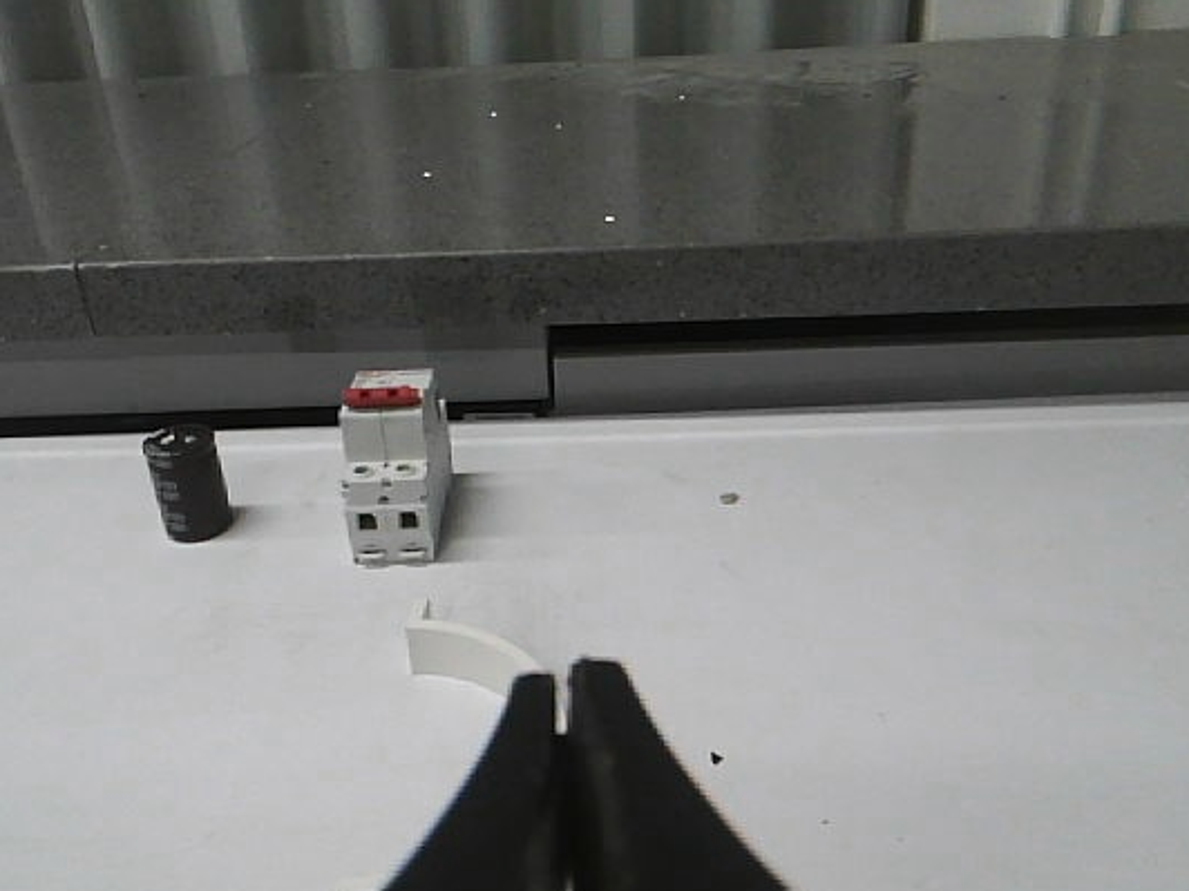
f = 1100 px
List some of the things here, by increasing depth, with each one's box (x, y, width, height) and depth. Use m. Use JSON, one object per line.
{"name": "white curved plastic piece", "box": [405, 598, 138, 99], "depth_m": 0.402}
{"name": "black cylinder", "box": [143, 424, 89, 119], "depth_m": 0.485}

